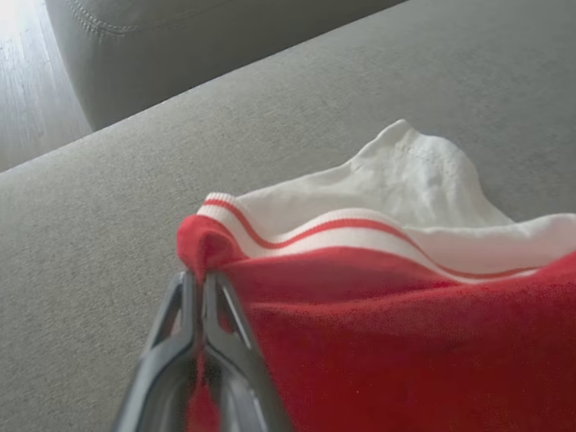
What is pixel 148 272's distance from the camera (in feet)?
0.574

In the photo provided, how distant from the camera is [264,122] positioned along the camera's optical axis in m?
0.218

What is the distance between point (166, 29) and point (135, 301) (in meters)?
0.268

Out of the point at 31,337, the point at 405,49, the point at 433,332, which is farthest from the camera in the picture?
the point at 405,49

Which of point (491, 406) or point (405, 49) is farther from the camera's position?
point (405, 49)

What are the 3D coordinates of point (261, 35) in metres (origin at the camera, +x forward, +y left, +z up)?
(0.356, 0.024, 0.156)

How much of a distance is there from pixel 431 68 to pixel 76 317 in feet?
0.716

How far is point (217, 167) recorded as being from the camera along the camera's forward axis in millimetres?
204

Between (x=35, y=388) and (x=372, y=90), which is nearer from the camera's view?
(x=35, y=388)

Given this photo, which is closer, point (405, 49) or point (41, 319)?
point (41, 319)

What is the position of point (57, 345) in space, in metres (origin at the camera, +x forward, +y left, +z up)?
(0.158, 0.103, -0.059)

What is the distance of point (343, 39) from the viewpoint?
10.11 inches

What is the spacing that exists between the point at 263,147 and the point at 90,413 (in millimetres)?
149

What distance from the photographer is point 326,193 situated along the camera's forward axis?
179 millimetres

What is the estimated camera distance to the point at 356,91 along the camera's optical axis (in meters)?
0.224

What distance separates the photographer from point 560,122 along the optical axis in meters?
0.206

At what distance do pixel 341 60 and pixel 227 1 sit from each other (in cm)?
16.6

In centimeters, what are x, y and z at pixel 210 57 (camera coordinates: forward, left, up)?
(35.2, 6.8, 13.9)

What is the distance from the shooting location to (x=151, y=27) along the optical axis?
33.8 cm

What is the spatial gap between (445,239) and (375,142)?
6.0 centimetres

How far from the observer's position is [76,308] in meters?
0.166

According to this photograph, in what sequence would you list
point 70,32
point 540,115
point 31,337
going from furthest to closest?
point 70,32
point 540,115
point 31,337

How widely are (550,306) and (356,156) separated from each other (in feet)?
0.318
